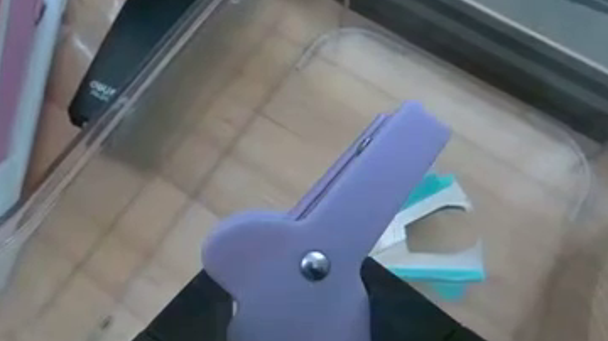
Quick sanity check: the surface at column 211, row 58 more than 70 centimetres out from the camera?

no

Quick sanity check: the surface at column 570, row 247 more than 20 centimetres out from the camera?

yes

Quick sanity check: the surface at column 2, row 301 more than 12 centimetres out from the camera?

yes

